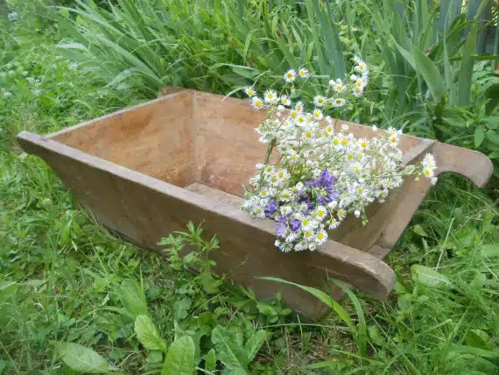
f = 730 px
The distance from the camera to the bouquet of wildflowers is 3.7 feet.
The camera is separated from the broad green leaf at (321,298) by 3.6 feet.
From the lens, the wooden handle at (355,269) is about 3.4 feet away.
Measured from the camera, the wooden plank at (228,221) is 3.8 feet away.
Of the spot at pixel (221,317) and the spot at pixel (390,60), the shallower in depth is the spot at pixel (221,317).
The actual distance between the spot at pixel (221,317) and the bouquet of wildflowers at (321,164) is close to 1.1 feet.
